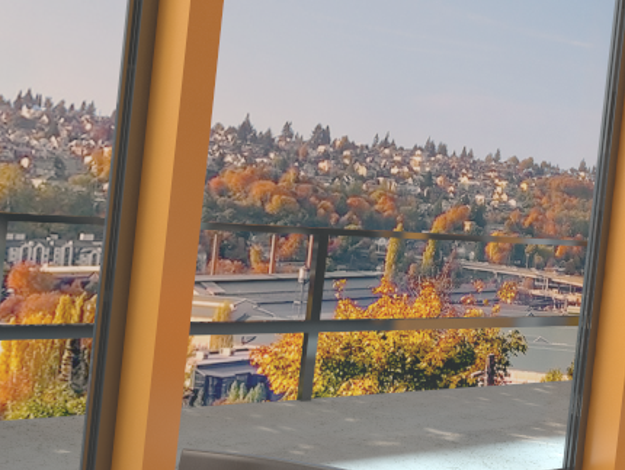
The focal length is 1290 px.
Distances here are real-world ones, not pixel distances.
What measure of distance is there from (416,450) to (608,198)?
134 cm

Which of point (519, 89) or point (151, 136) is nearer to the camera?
point (151, 136)

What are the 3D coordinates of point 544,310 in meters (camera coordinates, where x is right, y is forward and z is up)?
(0.92, 5.09, -0.30)

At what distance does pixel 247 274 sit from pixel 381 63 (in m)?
0.87

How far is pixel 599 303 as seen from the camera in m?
5.25

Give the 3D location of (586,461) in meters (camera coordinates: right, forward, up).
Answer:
(1.14, 5.29, -0.94)

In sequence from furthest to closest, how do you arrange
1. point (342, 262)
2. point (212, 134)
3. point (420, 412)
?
point (420, 412) → point (342, 262) → point (212, 134)

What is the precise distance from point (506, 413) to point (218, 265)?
152 cm

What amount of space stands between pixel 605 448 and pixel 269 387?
1677 mm

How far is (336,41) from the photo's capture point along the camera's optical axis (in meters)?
4.27

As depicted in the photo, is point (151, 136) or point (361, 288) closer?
point (151, 136)

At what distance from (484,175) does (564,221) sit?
1.68 feet

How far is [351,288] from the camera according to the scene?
4443 mm

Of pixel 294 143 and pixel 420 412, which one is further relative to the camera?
pixel 420 412

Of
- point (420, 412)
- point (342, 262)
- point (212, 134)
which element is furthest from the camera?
point (420, 412)

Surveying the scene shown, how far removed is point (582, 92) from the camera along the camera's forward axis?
200 inches

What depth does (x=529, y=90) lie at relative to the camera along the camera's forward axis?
16.0 ft

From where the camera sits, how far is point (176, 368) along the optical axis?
381 centimetres

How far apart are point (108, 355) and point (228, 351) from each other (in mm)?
447

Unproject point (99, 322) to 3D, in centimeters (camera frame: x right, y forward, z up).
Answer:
(-61, 385, -25)

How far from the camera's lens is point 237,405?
420 centimetres

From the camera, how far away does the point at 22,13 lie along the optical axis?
359 cm

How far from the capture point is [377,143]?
4432 mm
